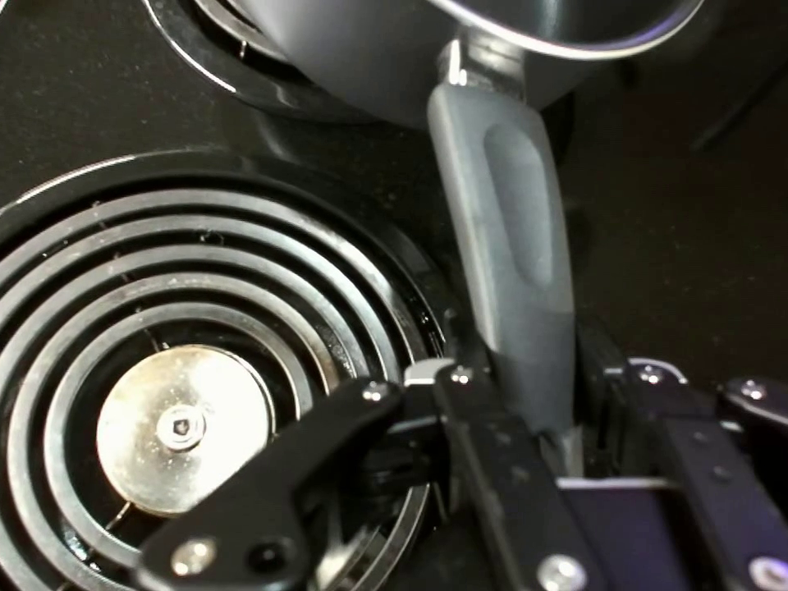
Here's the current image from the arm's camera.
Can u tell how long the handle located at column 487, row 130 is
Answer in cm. Around 9.8 centimetres, longest side.
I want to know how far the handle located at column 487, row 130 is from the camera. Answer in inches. Around 6.6 inches.
